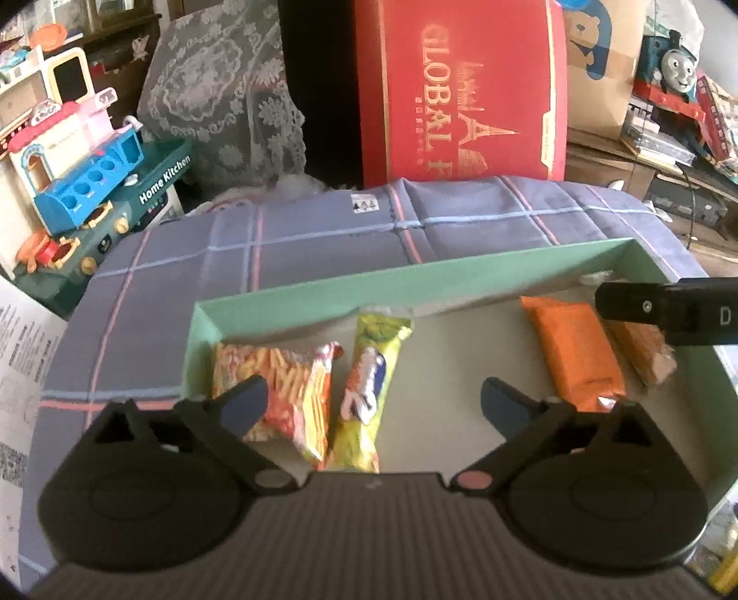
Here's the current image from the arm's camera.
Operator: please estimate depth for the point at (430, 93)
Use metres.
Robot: ~0.436 m
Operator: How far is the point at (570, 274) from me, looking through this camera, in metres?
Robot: ~0.267 m
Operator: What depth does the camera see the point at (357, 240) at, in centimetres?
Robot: ~33.8 cm
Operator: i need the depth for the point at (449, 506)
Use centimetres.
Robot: ~5.2 cm
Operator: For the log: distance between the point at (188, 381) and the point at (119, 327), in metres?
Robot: ~0.171 m
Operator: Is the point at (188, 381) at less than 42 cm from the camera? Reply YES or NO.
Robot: YES
